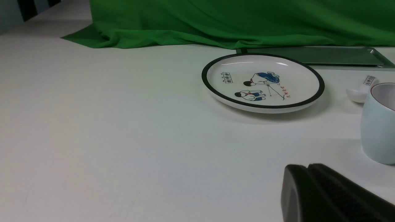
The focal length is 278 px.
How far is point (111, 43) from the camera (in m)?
0.60
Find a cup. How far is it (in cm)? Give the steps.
Location: (378, 123)
Endpoints: (377, 84), (377, 162)
Size in pixels = 162 − 84 = 78 px
True size ≈ 9.0 cm
Distance from the camera = focal length × true size / size in pixels = 278 × 9.0 / 78 = 32.1 cm
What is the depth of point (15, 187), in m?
0.29
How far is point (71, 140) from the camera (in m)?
0.35
